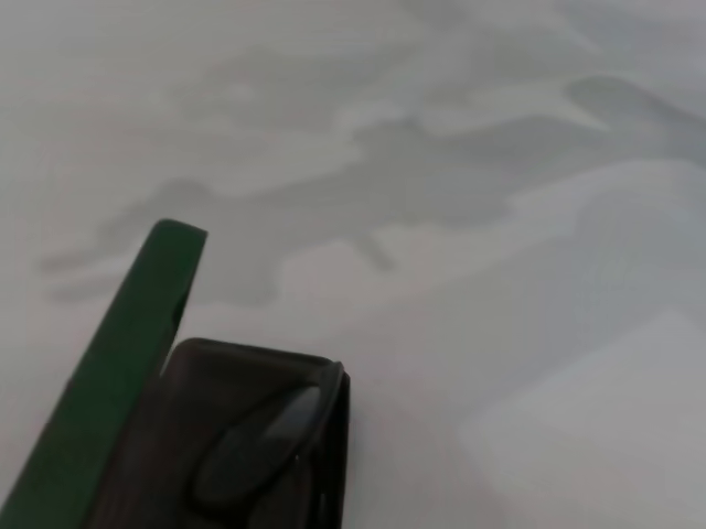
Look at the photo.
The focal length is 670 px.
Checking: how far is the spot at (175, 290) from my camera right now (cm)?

29.1 cm

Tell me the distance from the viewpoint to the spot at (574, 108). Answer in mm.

430 mm

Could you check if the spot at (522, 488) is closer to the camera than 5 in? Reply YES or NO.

NO

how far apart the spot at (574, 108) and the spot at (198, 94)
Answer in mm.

234 mm

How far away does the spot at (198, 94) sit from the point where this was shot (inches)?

15.9 in

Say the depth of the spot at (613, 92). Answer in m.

0.448 m

